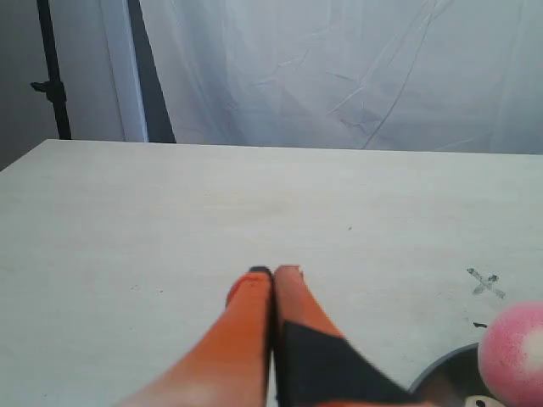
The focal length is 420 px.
the red ball @ <512, 343> L/R of the fingertips: right
the red ball @ <512, 343> distance along gripper axis: 0.100 m
wrist frame vert delta from the gripper axis to the red ball @ <512, 343>: down 0.104 m
